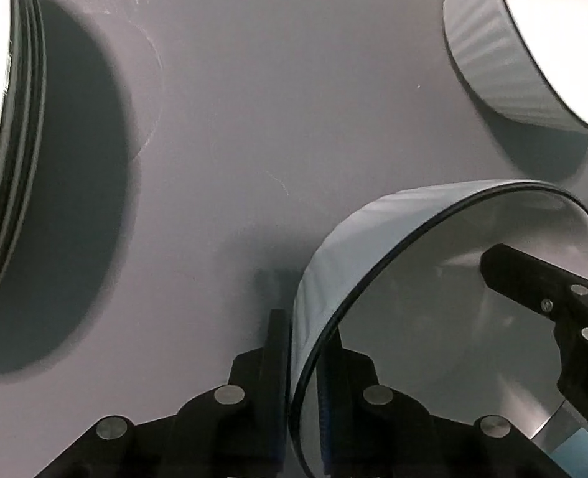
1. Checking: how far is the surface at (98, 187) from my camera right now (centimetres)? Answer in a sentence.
Looking through the camera, the surface at (98, 187) is about 13 centimetres away.
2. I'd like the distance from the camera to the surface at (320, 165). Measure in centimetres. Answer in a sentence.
Along the camera's viewing axis, the surface at (320, 165) is 15 centimetres out.
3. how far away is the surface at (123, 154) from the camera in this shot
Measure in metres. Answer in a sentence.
The distance between the lens and the surface at (123, 154) is 0.13 metres.
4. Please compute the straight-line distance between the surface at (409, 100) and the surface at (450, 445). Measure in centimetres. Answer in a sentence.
The direct distance between the surface at (409, 100) and the surface at (450, 445) works out to 14 centimetres.
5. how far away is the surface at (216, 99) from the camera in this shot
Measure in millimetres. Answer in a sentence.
The surface at (216, 99) has a depth from the camera of 140 millimetres.
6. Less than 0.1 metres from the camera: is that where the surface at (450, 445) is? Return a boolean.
True
